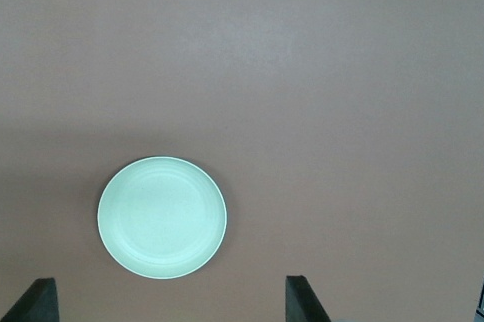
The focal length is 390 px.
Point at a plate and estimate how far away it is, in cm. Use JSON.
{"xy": [162, 208], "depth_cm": 68.6}
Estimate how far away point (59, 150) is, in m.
0.671
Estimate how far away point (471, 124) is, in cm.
68.0
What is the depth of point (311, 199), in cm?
69.7
